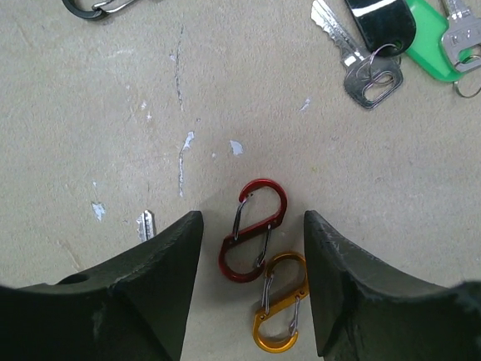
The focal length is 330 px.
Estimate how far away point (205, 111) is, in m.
0.15
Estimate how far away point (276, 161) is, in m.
0.15
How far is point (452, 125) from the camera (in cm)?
14.9
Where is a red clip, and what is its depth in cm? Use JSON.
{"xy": [267, 225], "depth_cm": 15.2}
